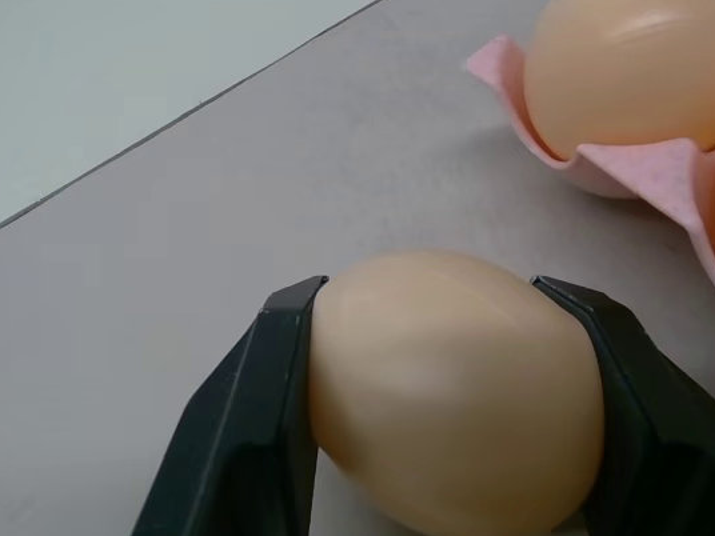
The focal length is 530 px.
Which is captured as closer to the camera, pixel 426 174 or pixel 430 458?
pixel 430 458

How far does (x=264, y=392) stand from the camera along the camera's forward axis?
0.07m

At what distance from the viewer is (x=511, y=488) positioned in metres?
0.07

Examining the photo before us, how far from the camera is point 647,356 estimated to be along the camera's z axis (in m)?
0.07

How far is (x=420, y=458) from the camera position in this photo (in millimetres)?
66

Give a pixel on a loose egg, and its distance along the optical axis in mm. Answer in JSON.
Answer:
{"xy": [455, 391], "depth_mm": 65}

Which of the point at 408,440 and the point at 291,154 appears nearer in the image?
the point at 408,440

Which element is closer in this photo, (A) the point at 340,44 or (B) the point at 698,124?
(B) the point at 698,124

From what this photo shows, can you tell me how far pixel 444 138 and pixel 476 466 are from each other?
0.09 meters

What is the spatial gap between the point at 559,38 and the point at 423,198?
1.93 inches

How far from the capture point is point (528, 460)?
64mm

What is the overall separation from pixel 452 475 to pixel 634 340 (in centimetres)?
3.2

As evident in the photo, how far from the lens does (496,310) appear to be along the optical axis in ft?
0.23

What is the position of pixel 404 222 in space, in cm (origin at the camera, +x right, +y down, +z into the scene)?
(1.1, -1.1, 12.3)

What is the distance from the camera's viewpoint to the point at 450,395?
0.07 m

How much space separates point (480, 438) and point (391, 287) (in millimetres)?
24

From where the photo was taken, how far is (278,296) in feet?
0.29

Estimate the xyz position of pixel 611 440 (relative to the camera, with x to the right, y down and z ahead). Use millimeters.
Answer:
(32, 22, 65)
